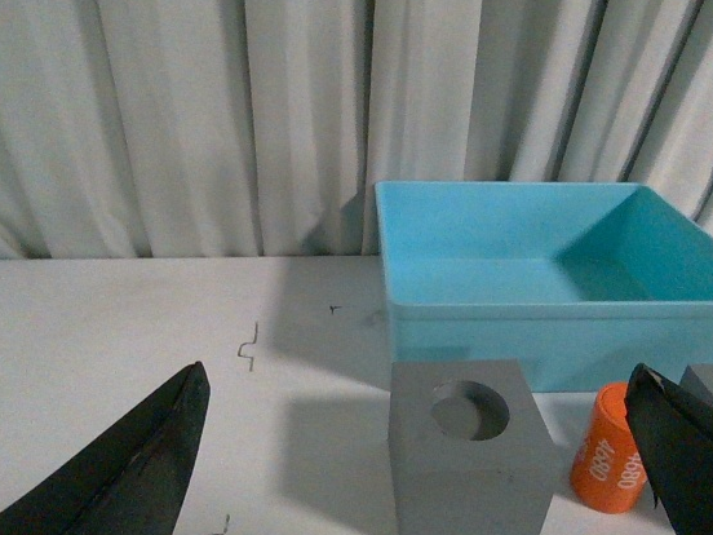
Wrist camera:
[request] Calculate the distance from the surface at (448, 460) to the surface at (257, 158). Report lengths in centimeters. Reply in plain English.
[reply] Straight line: 38.8 cm.
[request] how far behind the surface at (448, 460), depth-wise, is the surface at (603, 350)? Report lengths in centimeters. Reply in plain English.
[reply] It's 12.2 cm deeper.
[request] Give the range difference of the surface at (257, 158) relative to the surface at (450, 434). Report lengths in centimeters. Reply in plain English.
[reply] Roughly 23.8 cm farther from the camera.
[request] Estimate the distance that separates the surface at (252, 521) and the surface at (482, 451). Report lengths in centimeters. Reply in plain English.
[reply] I get 16.6 cm.
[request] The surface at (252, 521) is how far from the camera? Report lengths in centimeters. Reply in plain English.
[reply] 35.0 cm or so.
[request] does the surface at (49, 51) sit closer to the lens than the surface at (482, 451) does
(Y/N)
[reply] N
